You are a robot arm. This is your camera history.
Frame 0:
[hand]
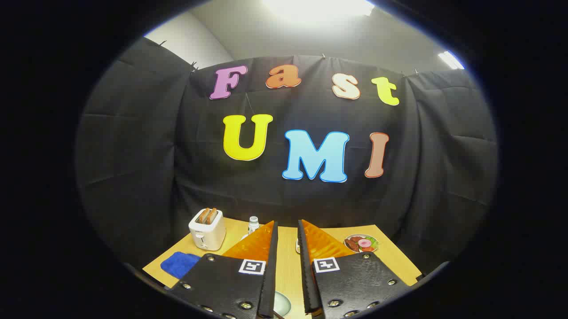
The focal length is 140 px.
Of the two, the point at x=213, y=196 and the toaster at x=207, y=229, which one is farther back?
My answer is the point at x=213, y=196.
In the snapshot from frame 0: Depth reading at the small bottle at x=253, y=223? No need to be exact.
The small bottle at x=253, y=223 sits about 58 cm away.
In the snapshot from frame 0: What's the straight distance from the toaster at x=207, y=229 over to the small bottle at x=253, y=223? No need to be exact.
Just about 22 cm.
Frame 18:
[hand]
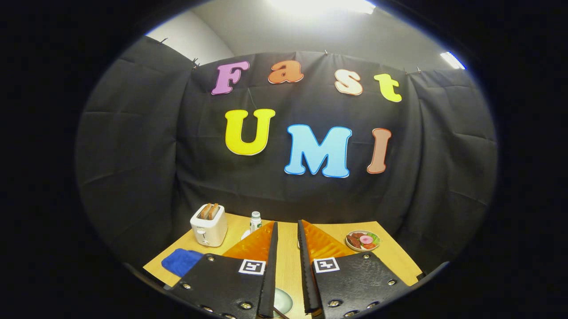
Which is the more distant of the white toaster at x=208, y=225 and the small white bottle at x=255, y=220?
The small white bottle is more distant.
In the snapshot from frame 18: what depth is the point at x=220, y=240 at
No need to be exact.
The point at x=220, y=240 sits about 48 cm away.
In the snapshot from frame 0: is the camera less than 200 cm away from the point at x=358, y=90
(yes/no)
yes
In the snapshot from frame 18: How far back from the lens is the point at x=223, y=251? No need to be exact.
44 cm or so.
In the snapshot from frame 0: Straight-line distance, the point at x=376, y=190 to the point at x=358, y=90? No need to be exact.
75 cm
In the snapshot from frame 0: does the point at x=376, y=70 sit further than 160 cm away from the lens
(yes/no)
no
